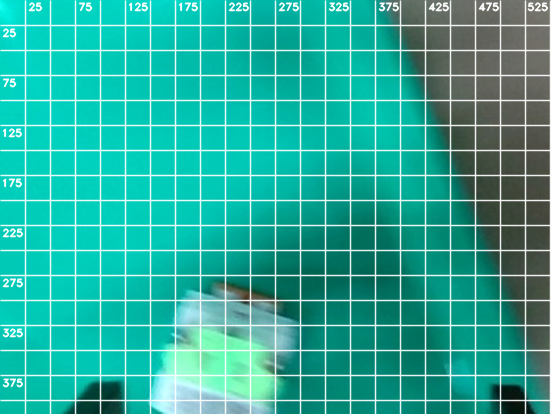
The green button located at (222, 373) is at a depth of 0.22 metres.
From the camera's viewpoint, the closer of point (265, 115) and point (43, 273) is point (265, 115).
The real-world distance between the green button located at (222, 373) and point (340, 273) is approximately 0.05 metres.
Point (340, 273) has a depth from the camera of 0.24 metres.
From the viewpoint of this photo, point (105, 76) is 0.22 metres away.
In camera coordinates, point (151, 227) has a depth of 0.24 metres.
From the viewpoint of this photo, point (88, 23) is 0.21 metres away.
